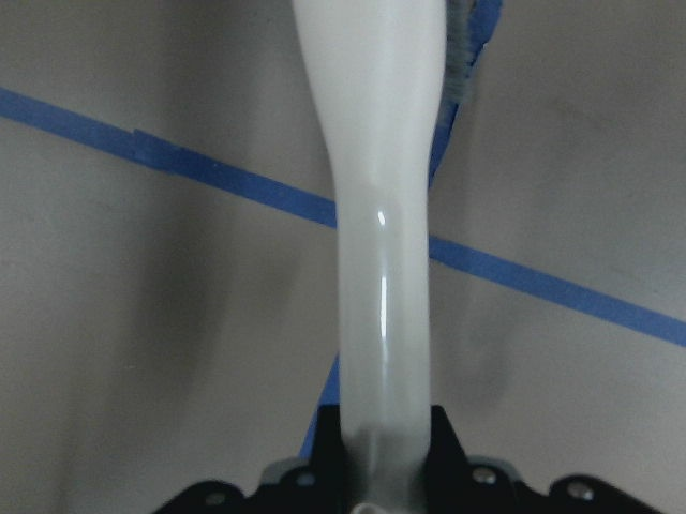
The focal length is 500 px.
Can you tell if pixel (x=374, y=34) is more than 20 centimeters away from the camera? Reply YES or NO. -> NO
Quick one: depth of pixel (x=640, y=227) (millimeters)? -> That's 188 millimeters.
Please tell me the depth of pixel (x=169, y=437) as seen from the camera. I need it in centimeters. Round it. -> The depth is 21 centimeters.
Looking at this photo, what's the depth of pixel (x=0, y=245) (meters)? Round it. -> The camera is 0.19 meters from pixel (x=0, y=245).
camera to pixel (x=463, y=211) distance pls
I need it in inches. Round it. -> 7 inches or so.
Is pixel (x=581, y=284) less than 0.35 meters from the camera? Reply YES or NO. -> YES
